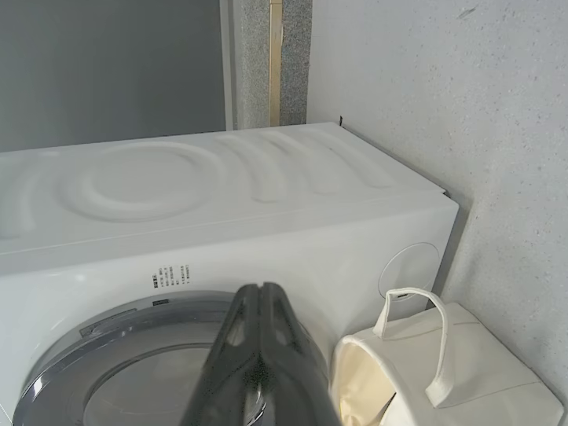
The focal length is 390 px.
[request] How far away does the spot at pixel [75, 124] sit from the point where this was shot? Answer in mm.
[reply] It's 1222 mm away.
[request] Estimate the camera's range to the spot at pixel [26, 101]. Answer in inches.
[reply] Roughly 45 in from the viewpoint.
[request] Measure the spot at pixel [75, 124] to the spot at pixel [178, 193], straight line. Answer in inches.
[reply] Around 34 in.
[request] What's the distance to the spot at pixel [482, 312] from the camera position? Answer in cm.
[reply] The spot at pixel [482, 312] sits about 61 cm away.
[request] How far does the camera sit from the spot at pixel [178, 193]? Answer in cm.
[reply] Depth: 59 cm.
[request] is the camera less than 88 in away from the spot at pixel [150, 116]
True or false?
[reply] true
